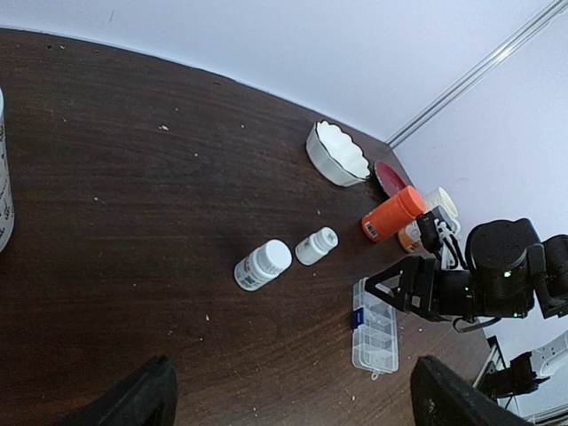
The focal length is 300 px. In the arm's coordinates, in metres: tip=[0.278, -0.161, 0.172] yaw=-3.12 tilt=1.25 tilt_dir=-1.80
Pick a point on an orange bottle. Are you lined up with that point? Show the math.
Orange bottle: pixel (403, 208)
Where the gripper would land if lowered straight down: (169, 402)
Error right in the picture ≈ 0.268 m
Error up in the picture ≈ 0.302 m
Picture right, in the arm's axes = (cos(yaw), sin(yaw)) = (cos(-3.12), sin(-3.12)) = (-1.000, -0.022)
Picture up, in the arm's axes = (-sin(yaw), cos(yaw)) = (0.022, -1.000)
Move = error right × picture right + error up × picture up = 0.268 × (-1.000, -0.022) + 0.302 × (0.022, -1.000) = (-0.261, -0.308) m
Target = tip + move = (0.278, -0.161) + (-0.261, -0.308) = (0.017, -0.469) m
Length of the move = √((-0.261)² + (-0.308)²) = 0.404 m
Lined up (within 0.02 m)? 0.404 ≥ 0.02, so no
